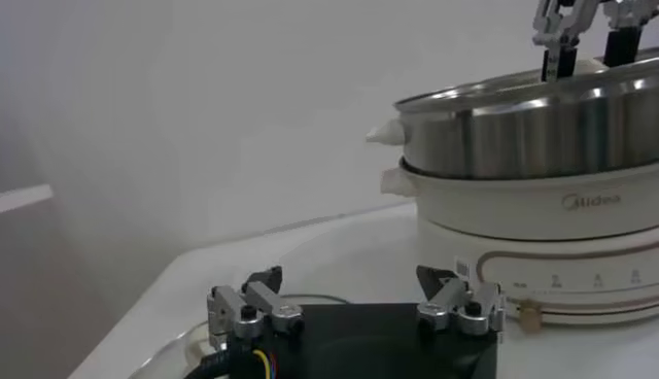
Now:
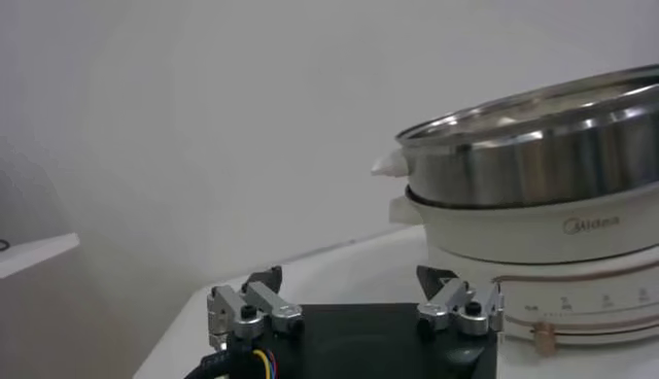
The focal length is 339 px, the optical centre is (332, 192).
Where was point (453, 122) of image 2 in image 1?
[455, 95]
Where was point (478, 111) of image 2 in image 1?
[480, 87]
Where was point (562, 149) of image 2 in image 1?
[567, 120]
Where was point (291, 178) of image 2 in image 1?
[284, 148]
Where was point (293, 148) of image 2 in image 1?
[288, 117]
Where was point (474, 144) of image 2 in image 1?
[475, 110]
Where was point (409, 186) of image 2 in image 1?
[404, 158]
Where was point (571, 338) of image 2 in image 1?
[558, 317]
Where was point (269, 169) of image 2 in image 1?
[261, 137]
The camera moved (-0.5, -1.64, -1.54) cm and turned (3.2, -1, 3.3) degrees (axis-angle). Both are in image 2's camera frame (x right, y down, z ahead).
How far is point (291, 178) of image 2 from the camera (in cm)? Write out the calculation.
Same point in image 1: (284, 148)
Lens distortion: small
Corrected for the turn = (284, 148) rotated by (-3.2, 1, -3.3) degrees = (288, 170)
Disparity in y = 170 - 178 = -8 px, too small to triangulate
Estimated depth ≈ 70.0 cm
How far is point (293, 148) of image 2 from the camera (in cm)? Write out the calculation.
Same point in image 1: (288, 117)
Lens distortion: small
Corrected for the turn = (288, 117) rotated by (-3.2, 1, -3.3) degrees = (291, 139)
Disparity in y = 139 - 148 = -9 px, too small to triangulate
Estimated depth ≈ 68.7 cm
